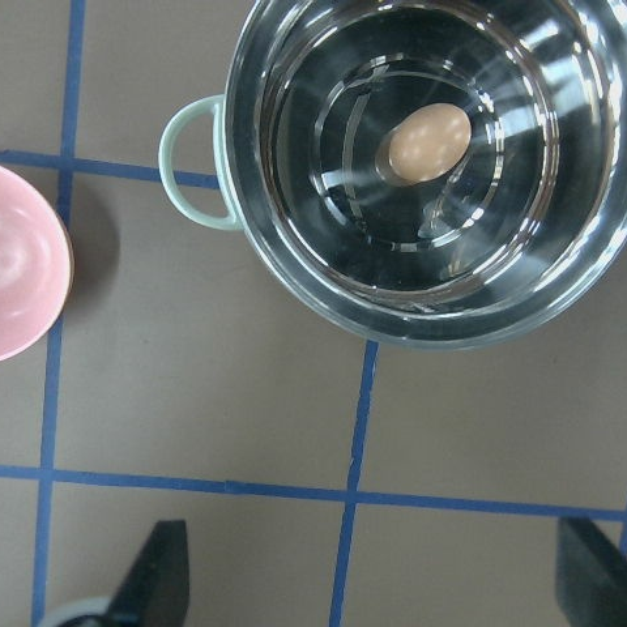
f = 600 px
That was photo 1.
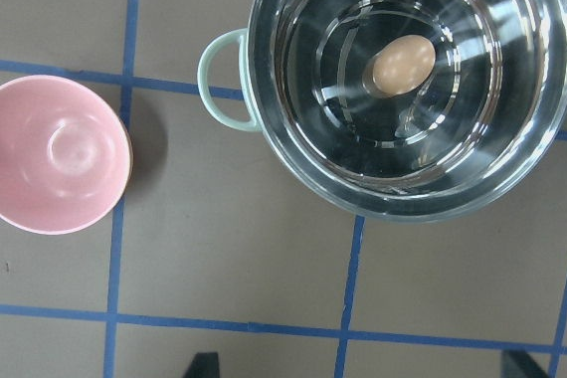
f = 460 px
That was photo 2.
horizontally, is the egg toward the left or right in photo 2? right
